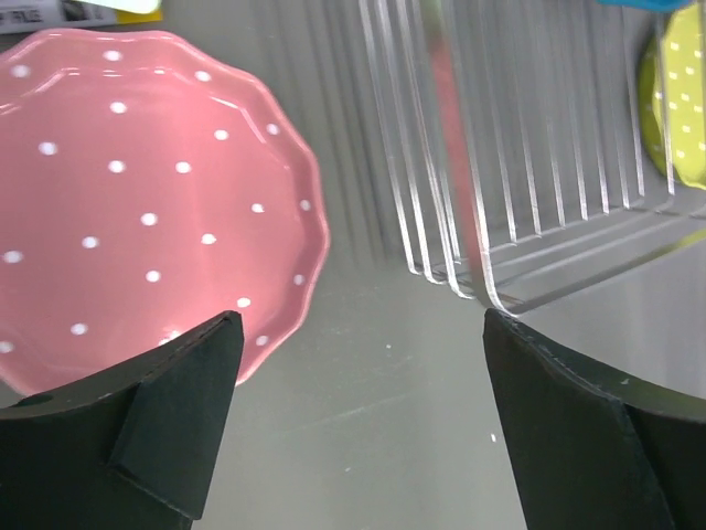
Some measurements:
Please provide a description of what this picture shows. A robotic gripper is positioned above a grey surface holding a pink polka-dot dish with a wavy rim, a metal wire rack, and a partly visible yellow-green dotted item.
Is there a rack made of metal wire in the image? Yes, there is.
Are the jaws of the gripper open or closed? They are open.
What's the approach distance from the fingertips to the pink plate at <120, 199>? 9.5 cm
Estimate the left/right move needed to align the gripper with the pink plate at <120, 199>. 13.1 cm left
